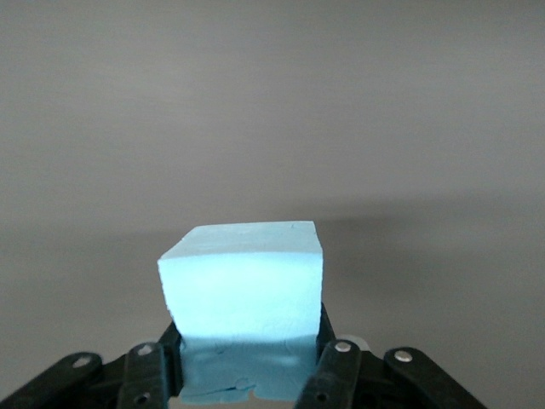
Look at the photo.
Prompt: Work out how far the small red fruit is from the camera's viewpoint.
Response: no small red fruit visible

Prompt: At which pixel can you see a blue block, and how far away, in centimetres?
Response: 243,297, 11.7 centimeters

